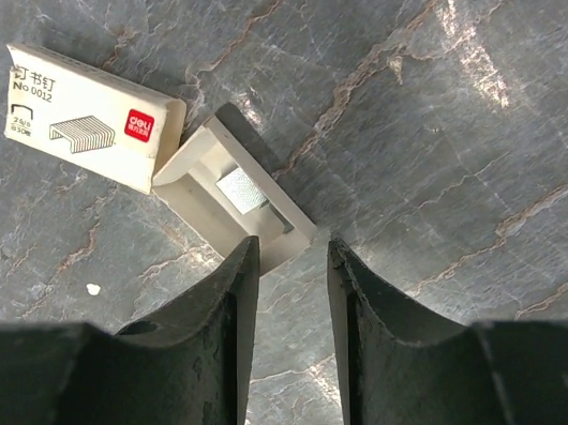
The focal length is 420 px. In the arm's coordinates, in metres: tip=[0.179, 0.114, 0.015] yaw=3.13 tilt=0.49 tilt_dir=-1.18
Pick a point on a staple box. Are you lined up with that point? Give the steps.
Staple box: pixel (91, 118)
Where the gripper would land: (292, 248)
Offset right in the image ≈ -0.062 m
Offset up in the image ≈ 0.047 m
Image right, in the arm's axes = (cos(yaw), sin(yaw)) = (cos(3.13), sin(3.13)) = (-1.000, 0.012)
Image up, in the arm's axes = (-sin(yaw), cos(yaw)) = (-0.012, -1.000)
Move = offset right * image right + offset up * image up = -0.062 * (-1.000, 0.012) + 0.047 * (-0.012, -1.000) = (0.061, -0.048) m
New position = tip + move = (0.179, 0.114) + (0.061, -0.048) = (0.240, 0.066) m
Length of the move = sqrt(0.061^2 + (-0.048)^2) = 0.078 m
Lined up (within 0.02 m)? 0.078 >= 0.02, so no
